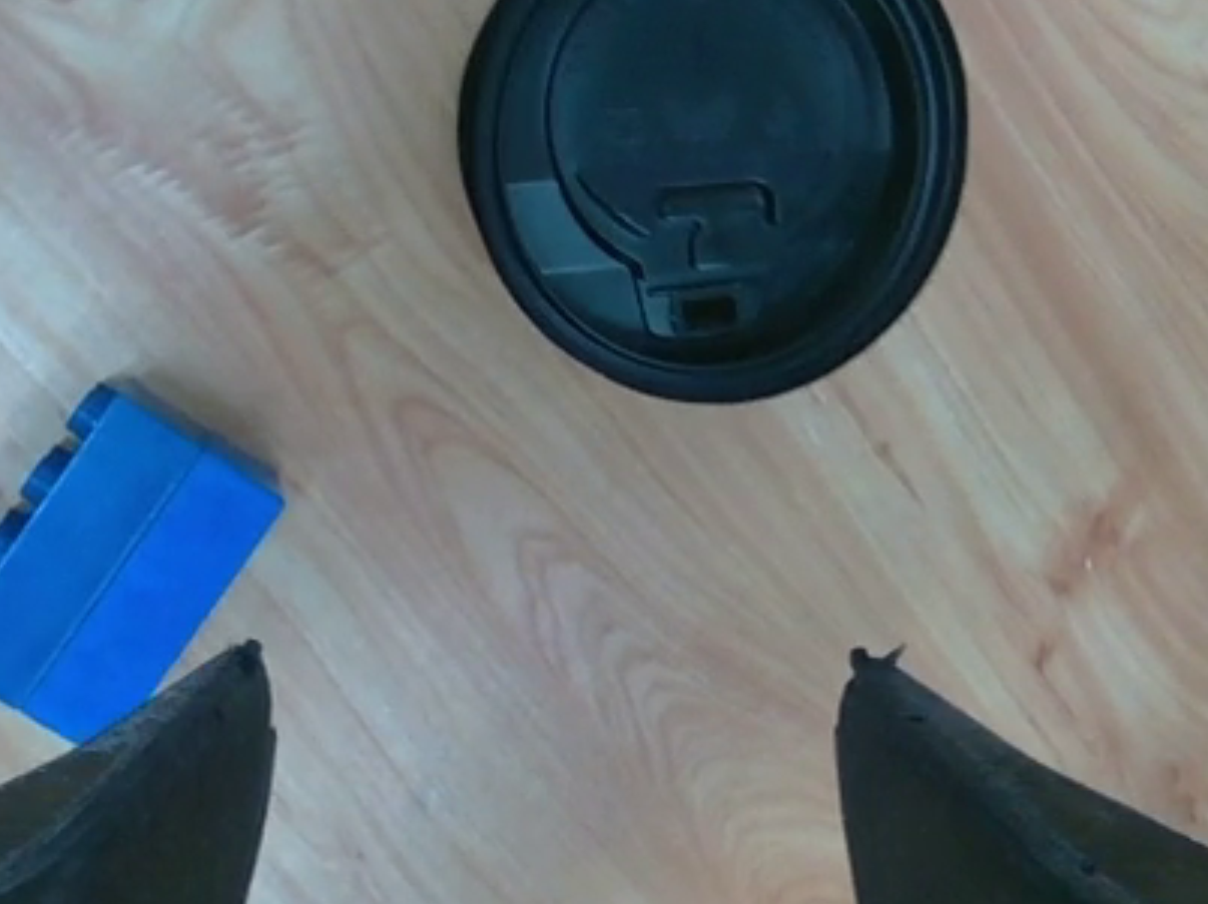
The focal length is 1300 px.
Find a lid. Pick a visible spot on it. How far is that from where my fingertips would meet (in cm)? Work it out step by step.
Where the fingertips would meet: at (552, 684), depth ≈ 14.9 cm
Lid: at (716, 130), depth ≈ 24.3 cm
Ahead = object depth - fingertip depth = 24.3 - 14.9 = 9.4 cm
Right of the fingertips ≈ 3.0 cm
Down from the fingertips ≈ -9.3 cm
Distance = sqrt(ahead^2 + right^2 + down^2) = sqrt(9.4^2 + 3.0^2 + (-9.3)^2) = 13.6 cm
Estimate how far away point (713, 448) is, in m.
0.312
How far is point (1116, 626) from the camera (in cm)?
35.1
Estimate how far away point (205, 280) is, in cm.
27.5
